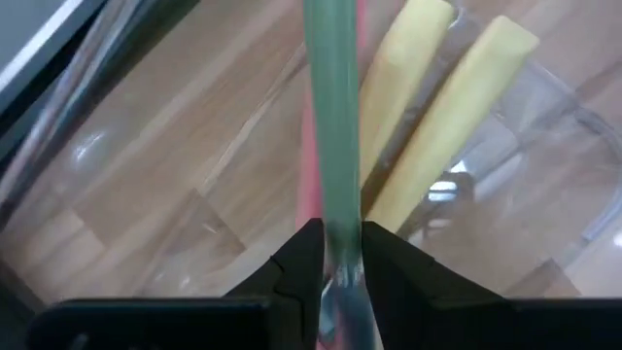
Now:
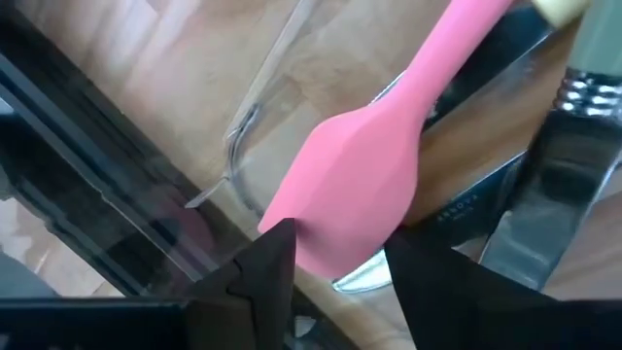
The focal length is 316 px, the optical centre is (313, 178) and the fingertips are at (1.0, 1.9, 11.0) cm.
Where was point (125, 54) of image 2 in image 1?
[67, 273]
